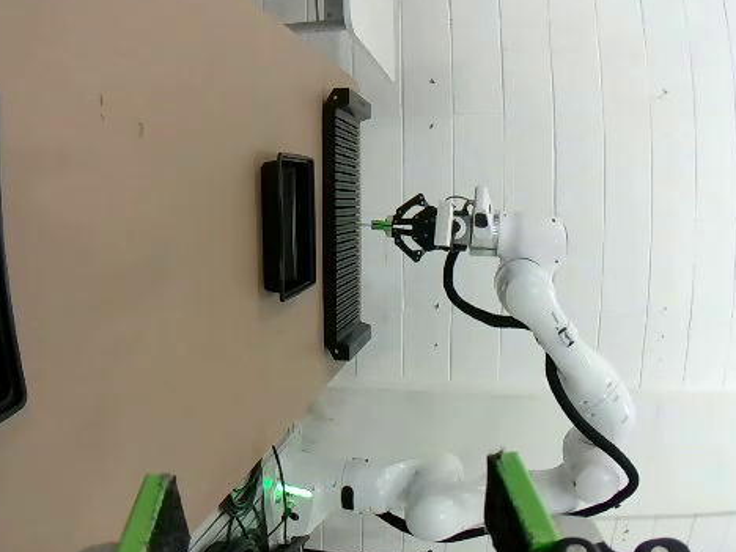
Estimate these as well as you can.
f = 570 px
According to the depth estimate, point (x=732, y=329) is 185 cm from the camera.
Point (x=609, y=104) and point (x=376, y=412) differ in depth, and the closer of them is point (x=609, y=104).
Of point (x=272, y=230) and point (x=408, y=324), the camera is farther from point (x=408, y=324).
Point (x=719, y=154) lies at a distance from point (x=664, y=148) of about 23 cm.
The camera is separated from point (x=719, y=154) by 180 cm.
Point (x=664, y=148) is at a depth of 185 cm.
